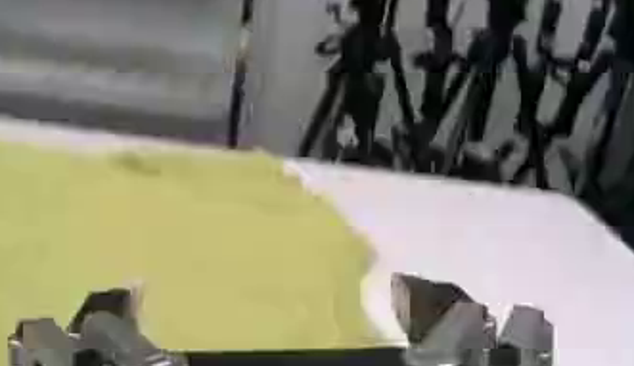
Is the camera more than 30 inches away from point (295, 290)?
no

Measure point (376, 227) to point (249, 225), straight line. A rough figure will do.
roughly 4 inches

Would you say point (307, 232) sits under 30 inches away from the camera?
yes

